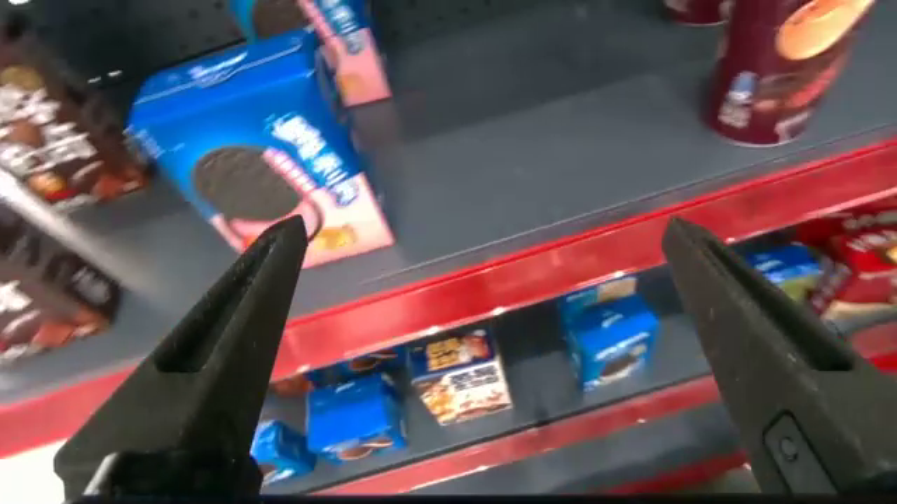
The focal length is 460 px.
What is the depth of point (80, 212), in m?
0.417
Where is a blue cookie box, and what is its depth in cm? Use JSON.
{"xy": [611, 326], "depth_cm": 55.1}
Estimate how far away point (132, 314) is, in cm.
33.3
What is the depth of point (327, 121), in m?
0.237
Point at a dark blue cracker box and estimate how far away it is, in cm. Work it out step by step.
Location: (353, 420)
Opposite edges: (307, 431), (400, 408)
Apparent size = sqrt((400 - 307)^2 + (431 - 408)^2) = 96 px
Real size: about 12.4 cm
Depth = focal length * real size / apparent size = 460 * 12.4 / 96 = 59.4 cm
